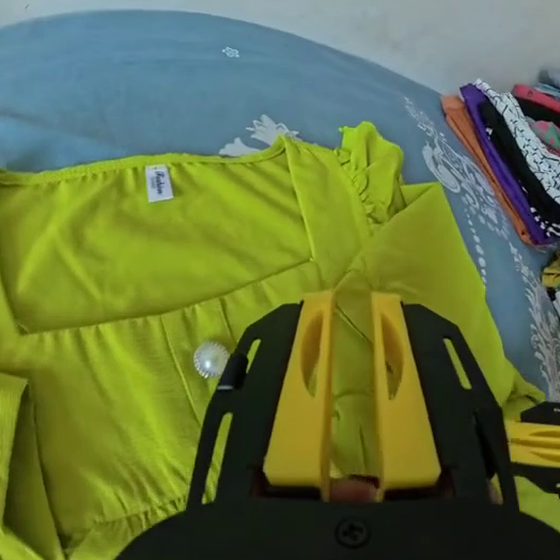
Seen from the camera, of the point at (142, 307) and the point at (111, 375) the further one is the point at (142, 307).
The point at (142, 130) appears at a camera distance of 0.34 meters.
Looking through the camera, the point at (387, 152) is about 0.39 meters away.
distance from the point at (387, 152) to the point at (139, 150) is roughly 0.32 meters
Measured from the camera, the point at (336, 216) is 0.35 meters away.
